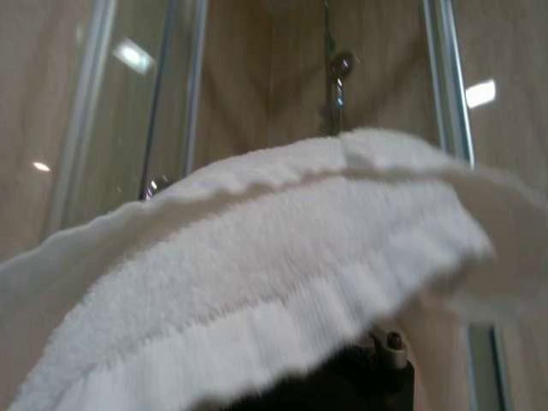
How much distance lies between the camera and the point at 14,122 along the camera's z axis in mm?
446
